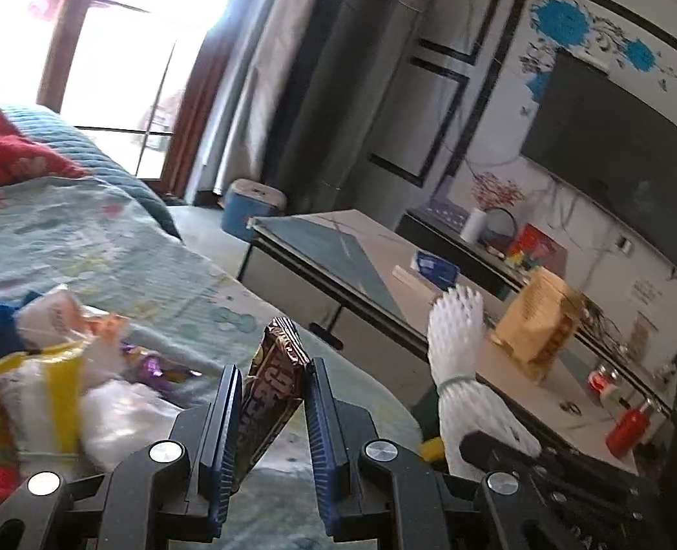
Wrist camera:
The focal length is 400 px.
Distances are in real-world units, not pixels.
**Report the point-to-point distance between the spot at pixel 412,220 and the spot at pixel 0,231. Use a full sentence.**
A straight line from the spot at pixel 412,220 to the spot at pixel 0,231 would be 2008 mm long.

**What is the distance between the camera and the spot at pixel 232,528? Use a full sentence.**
Along the camera's viewing axis, the spot at pixel 232,528 is 192 mm out.

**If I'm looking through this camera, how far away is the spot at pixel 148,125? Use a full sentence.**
The spot at pixel 148,125 appears at a camera distance of 1784 mm.

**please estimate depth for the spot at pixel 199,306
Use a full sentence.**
From the viewpoint of this photo, the spot at pixel 199,306 is 377 mm away.

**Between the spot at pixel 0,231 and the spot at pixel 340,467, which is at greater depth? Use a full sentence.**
Of the spot at pixel 0,231 and the spot at pixel 340,467, the more remote from the camera is the spot at pixel 0,231.

